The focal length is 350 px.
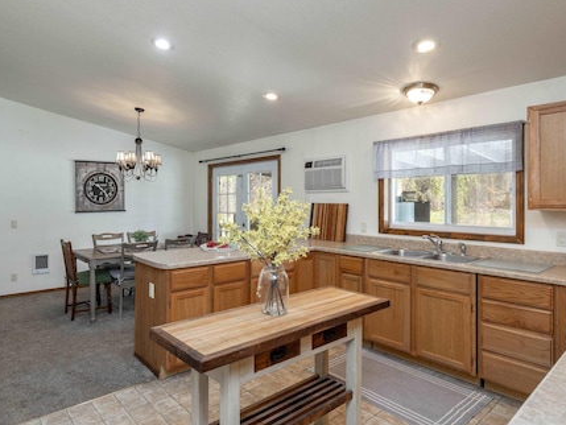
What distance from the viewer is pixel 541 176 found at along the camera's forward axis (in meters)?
2.63

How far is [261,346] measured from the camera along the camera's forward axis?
1449 millimetres

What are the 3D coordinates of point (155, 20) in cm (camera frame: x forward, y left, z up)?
(242, 92, 137)

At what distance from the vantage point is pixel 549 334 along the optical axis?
8.03ft

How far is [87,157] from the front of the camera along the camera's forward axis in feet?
18.3

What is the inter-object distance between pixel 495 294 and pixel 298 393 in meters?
1.63

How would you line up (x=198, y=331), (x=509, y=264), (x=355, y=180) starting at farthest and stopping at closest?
(x=355, y=180)
(x=509, y=264)
(x=198, y=331)

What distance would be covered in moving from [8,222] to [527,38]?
625 cm

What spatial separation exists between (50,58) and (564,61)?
14.2ft

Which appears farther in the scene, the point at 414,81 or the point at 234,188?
the point at 234,188

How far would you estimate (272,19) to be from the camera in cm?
224

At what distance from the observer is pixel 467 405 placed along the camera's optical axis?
8.40 feet

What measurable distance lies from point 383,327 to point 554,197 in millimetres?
1663

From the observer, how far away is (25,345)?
10.9ft

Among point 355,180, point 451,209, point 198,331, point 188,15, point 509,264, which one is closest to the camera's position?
point 198,331

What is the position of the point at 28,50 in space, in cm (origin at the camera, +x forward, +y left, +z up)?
(319, 245, 155)

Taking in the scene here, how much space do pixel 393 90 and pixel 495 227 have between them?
1495 millimetres

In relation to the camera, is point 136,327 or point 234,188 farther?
point 234,188

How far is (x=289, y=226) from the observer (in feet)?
5.98

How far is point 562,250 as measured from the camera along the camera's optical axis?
286cm

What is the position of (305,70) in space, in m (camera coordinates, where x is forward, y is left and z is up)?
(2.98, -0.18, 1.21)

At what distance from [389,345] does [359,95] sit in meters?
2.30

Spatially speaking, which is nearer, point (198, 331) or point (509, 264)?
point (198, 331)
